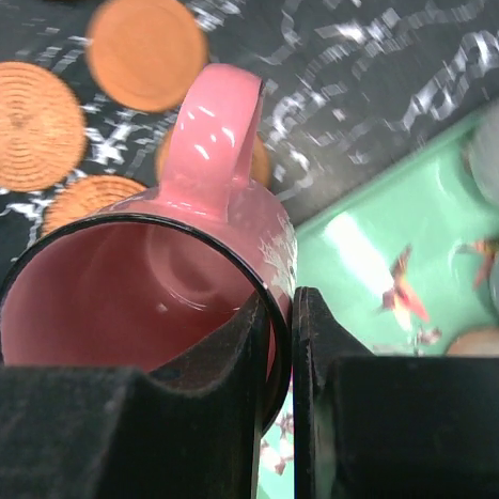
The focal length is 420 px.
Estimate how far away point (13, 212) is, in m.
0.341
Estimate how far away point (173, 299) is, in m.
0.180
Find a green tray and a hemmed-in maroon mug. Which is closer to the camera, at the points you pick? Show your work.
Green tray: at (425, 205), depth ≈ 35.1 cm
Hemmed-in maroon mug: at (126, 285), depth ≈ 16.5 cm
Compare the depths: 16.5 < 35.1
Answer: hemmed-in maroon mug
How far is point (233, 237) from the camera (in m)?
0.117
